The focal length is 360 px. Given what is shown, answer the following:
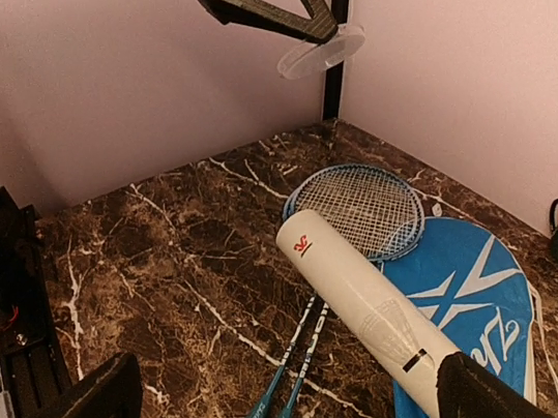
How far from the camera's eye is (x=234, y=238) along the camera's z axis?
1.645ft

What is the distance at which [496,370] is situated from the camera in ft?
1.012

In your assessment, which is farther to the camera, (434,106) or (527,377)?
(434,106)

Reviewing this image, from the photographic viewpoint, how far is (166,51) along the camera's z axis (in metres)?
0.566

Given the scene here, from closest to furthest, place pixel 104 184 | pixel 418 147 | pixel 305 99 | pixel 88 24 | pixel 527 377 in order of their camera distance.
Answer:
1. pixel 527 377
2. pixel 88 24
3. pixel 104 184
4. pixel 418 147
5. pixel 305 99

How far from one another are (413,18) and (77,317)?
769 mm

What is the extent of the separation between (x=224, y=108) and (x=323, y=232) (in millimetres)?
430

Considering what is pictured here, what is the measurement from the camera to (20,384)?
29.0cm

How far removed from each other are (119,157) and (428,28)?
64.5 centimetres

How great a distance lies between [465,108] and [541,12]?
240 millimetres

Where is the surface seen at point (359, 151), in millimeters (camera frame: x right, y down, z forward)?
(168, -119, 719)

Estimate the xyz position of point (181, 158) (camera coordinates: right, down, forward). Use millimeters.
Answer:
(-199, -102, 703)

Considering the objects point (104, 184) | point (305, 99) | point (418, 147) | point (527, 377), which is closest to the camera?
point (527, 377)

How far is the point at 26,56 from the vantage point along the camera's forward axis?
0.415m

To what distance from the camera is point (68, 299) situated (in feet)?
1.297

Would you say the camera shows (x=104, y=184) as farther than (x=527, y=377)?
Yes

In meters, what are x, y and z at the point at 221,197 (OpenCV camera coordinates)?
(-0.095, -0.019, 0.580)

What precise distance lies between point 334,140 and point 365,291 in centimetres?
48.5

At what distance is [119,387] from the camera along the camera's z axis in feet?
0.265

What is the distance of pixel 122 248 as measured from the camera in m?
0.475

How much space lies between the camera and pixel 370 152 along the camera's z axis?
0.715 meters

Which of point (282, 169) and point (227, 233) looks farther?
point (282, 169)

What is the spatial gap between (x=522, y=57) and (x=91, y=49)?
71.8 centimetres
